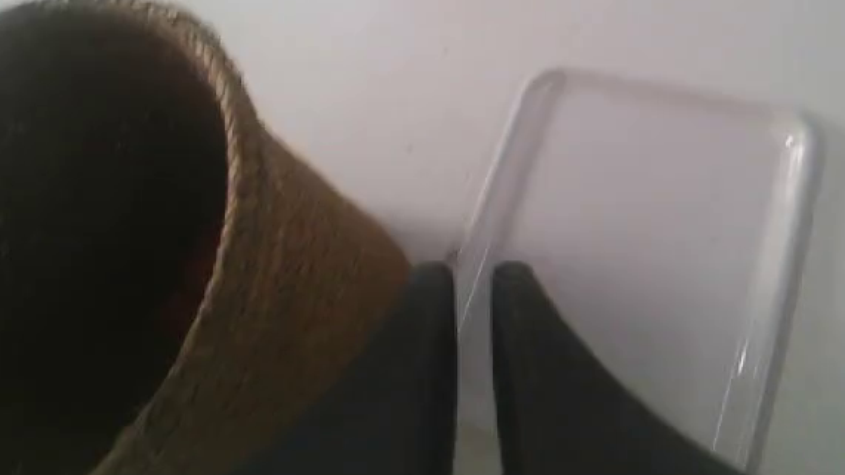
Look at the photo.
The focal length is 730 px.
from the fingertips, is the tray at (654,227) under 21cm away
no
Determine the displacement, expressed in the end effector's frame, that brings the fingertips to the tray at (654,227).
13.0cm right, 14.9cm down, 31.9cm forward
